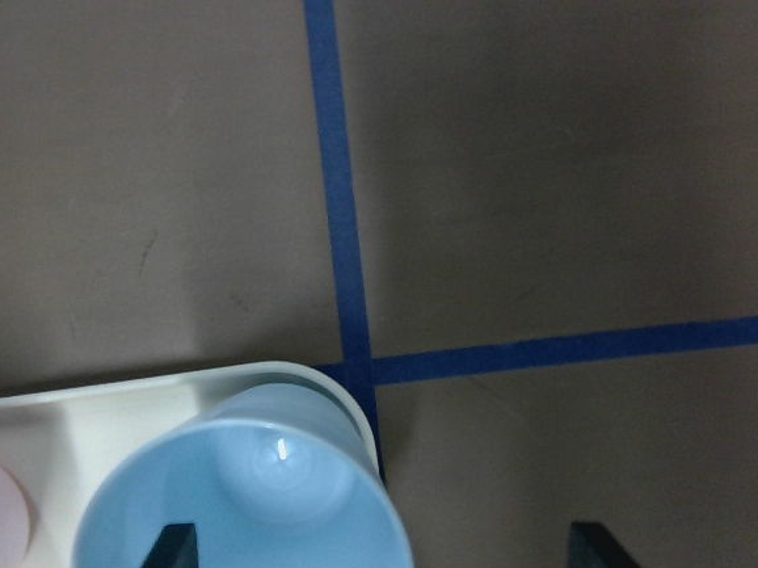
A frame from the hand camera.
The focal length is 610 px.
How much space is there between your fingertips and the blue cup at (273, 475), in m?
Something like 0.068 m.
